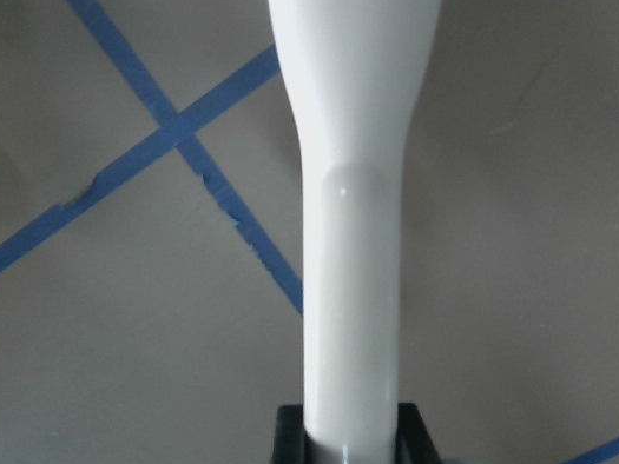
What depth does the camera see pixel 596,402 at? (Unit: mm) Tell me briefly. The distance between the lens and pixel 596,402 is 250 millimetres.
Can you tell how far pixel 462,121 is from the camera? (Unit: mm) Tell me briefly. Pixel 462,121 appears at a camera distance of 212 millimetres.
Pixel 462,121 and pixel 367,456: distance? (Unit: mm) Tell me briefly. The segment joining pixel 462,121 and pixel 367,456 has a length of 134 millimetres.
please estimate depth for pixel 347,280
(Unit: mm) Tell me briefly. The camera is separated from pixel 347,280 by 129 millimetres.
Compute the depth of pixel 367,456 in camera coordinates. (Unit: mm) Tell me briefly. The depth of pixel 367,456 is 132 millimetres.
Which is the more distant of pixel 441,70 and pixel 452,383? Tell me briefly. Between pixel 441,70 and pixel 452,383, the object deeper in the scene is pixel 452,383.
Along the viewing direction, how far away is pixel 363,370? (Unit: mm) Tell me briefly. In this image, the depth of pixel 363,370 is roughly 131 millimetres.
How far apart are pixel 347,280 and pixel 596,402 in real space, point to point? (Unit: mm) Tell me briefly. The 3D distance between pixel 347,280 and pixel 596,402 comes to 186 millimetres.
